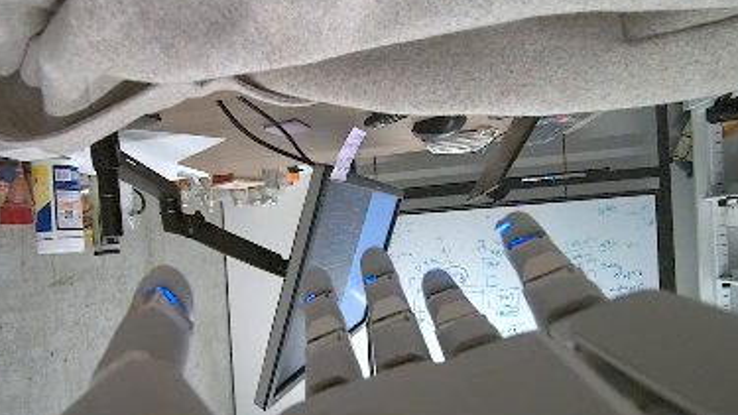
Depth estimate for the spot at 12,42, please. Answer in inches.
roughly 12.0 in

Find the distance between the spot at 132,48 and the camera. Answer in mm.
roughly 241 mm

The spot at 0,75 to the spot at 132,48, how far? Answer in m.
roughly 0.261 m

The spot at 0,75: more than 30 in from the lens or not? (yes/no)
no

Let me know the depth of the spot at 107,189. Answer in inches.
roughly 26.6 in

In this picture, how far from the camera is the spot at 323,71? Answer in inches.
roughly 14.9 in

